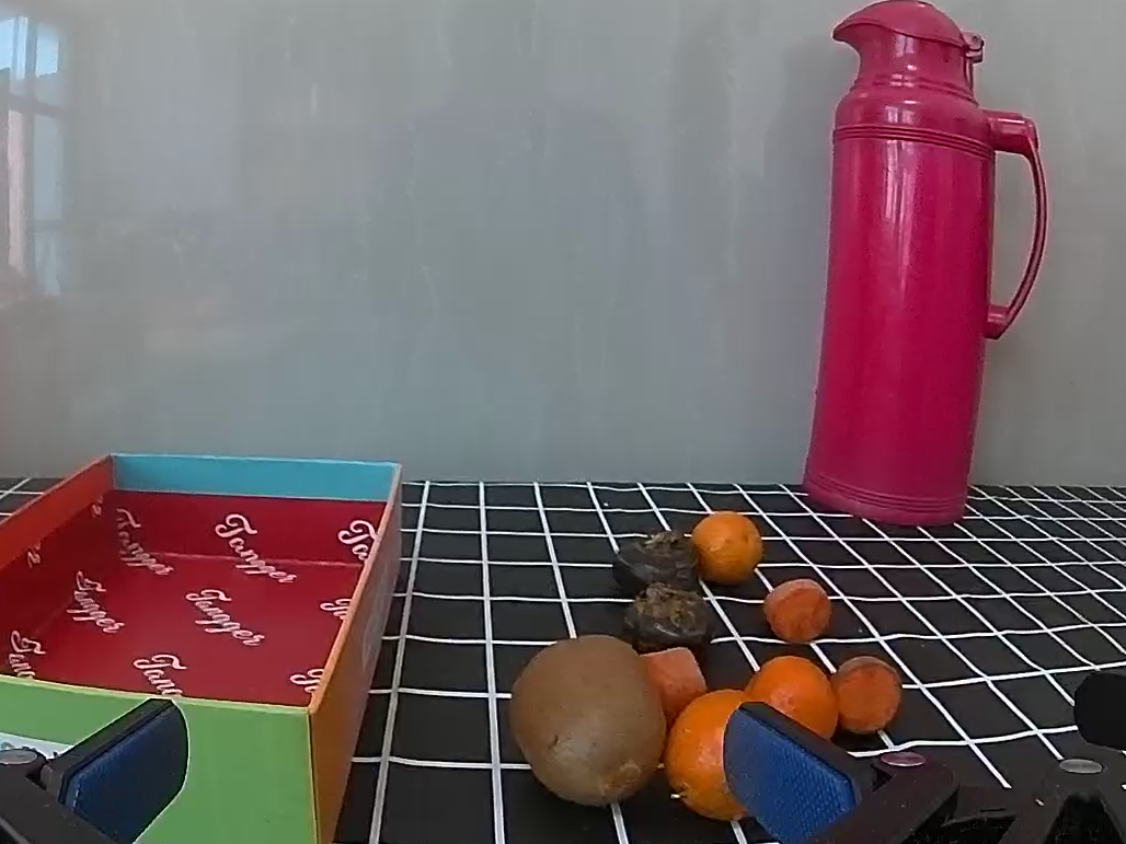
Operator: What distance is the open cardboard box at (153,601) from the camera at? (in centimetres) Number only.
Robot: 37.7
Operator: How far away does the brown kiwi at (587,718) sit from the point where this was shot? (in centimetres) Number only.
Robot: 24.1
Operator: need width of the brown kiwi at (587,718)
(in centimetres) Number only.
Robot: 4.6
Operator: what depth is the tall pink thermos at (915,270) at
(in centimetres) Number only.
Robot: 47.6
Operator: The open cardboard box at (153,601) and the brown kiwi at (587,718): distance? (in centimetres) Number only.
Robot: 23.2
